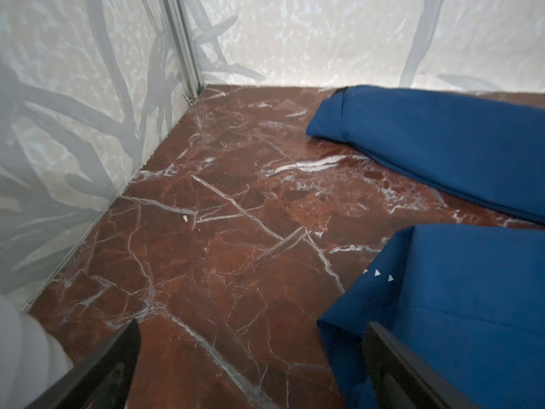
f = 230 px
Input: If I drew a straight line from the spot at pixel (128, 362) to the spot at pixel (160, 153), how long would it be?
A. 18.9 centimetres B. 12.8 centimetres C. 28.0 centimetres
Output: C.
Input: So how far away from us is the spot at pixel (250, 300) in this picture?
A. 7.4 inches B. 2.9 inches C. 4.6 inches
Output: A.
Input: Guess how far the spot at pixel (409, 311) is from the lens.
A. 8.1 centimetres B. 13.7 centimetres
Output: B.
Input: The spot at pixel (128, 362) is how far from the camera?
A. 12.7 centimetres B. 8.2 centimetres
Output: B.
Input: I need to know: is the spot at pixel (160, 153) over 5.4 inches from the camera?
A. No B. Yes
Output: B.
